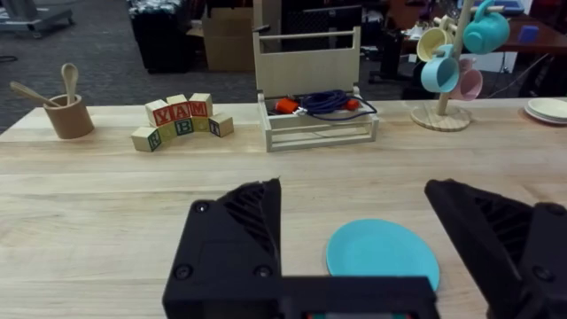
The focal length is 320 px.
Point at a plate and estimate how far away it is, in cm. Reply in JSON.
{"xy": [375, 248], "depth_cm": 36.0}
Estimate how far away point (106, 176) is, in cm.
47.6
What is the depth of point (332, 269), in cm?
33.8
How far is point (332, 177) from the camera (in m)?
0.466
